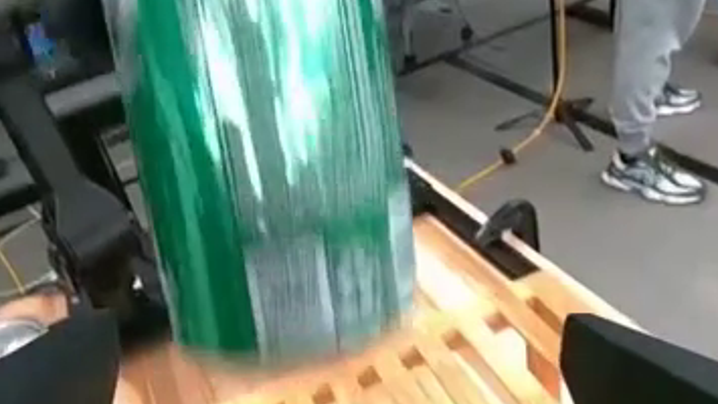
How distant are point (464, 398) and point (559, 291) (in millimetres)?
95

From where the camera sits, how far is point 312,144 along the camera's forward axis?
138mm

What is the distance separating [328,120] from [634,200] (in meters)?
2.13

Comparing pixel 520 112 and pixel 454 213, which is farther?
pixel 520 112

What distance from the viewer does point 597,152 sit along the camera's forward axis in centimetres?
236.6

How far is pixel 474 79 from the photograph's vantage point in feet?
10.07

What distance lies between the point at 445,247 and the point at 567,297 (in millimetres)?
335

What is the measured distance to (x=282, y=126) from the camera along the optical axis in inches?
5.37

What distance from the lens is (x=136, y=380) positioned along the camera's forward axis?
0.63m

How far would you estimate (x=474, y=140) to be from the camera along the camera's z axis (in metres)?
2.60

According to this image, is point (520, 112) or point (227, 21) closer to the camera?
point (227, 21)

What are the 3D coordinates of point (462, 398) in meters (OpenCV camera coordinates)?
(0.052, 0.101, 0.340)

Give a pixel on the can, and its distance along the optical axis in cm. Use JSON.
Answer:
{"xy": [265, 124], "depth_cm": 13.6}

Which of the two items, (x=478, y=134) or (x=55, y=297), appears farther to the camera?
(x=478, y=134)

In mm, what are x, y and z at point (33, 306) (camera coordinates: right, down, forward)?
(-400, 128, 764)

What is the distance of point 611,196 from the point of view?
2.13m

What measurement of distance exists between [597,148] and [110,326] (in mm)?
2460

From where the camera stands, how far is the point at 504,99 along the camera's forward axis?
2830mm
